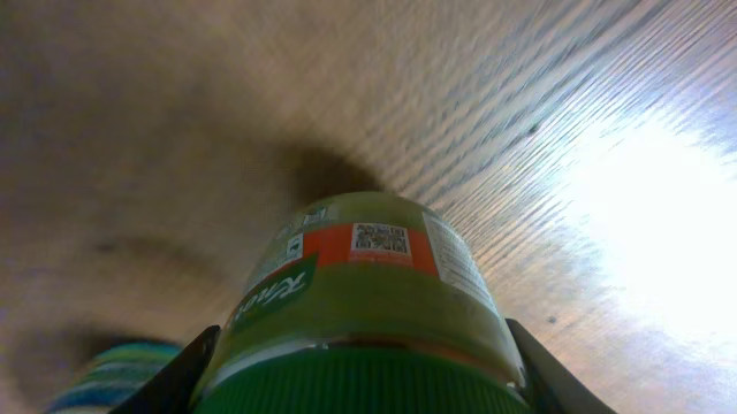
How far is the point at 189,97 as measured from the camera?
0.12m

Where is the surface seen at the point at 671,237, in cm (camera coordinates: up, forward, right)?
(-1.2, 13.8, 11.4)

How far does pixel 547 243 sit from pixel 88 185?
0.17m

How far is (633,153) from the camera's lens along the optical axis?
12.5 centimetres

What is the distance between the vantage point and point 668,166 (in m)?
0.13

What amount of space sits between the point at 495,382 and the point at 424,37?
94 mm

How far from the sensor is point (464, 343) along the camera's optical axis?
0.210 ft

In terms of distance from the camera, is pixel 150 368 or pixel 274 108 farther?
pixel 150 368

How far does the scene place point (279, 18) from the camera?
11.0 cm

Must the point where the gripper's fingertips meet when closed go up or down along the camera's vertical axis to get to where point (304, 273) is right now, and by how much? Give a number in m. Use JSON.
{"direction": "up", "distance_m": 0.022}

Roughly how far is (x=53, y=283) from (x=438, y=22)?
171mm

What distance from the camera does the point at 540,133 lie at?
0.403ft

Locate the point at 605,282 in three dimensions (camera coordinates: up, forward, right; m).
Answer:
(-0.030, 0.145, 0.094)

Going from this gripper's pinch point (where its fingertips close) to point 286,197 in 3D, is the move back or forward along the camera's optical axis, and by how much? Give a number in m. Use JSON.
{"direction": "forward", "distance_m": 0.037}

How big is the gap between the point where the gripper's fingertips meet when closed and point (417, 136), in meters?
0.07

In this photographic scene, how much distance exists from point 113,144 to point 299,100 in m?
0.07

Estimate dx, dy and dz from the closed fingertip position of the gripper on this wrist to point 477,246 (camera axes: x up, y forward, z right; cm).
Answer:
(2.0, 4.5, 4.2)

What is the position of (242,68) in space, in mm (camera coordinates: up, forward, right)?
(43, 115, -38)

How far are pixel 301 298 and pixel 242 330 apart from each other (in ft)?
0.04

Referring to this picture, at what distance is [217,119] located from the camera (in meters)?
0.12

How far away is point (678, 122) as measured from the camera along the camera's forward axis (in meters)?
0.12

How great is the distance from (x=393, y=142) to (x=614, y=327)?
12.2cm

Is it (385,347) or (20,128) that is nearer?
(385,347)

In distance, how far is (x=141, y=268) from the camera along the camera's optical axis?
0.14 m

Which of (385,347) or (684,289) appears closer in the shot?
(385,347)

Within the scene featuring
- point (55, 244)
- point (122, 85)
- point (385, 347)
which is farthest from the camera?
point (55, 244)

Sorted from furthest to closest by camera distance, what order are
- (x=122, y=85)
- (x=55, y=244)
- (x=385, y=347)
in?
(x=55, y=244) → (x=122, y=85) → (x=385, y=347)
